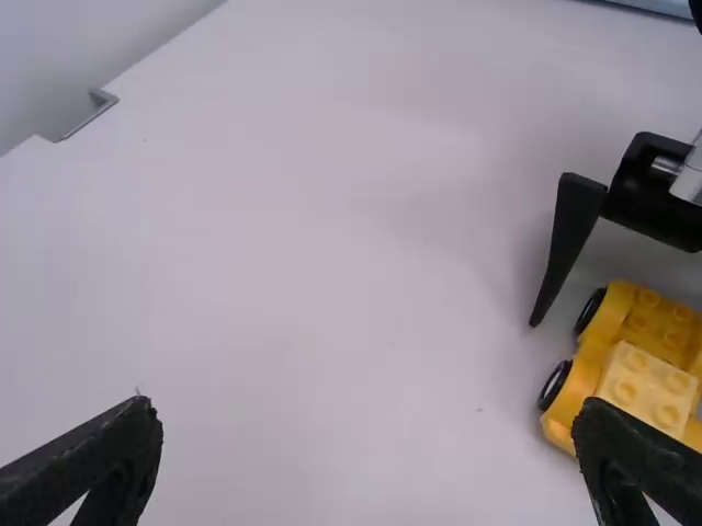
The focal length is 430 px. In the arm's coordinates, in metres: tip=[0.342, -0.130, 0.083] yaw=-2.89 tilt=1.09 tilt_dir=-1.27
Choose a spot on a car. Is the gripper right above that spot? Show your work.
Car: pixel (592, 385)
Where the gripper would land: (391, 499)
Offset right in the image ~ 0.088 m
Offset up in the image ~ 0.036 m
Image right, in the arm's axes = (cos(yaw), sin(yaw)) = (cos(-2.89), sin(-2.89)) = (-0.969, -0.249)
Image up, in the arm's axes = (-sin(yaw), cos(yaw)) = (0.249, -0.969)
Move = offset right * image right + offset up * image up = 0.088 * (-0.969, -0.249) + 0.036 * (0.249, -0.969) = (-0.076, -0.057) m
New position = tip + move = (0.342, -0.130) + (-0.076, -0.057) = (0.266, -0.187) m
Length of the move = sqrt((-0.076)**2 + (-0.057)**2) = 0.095 m
Lined up (within 0.02 m)? 0.095 >= 0.02, so no
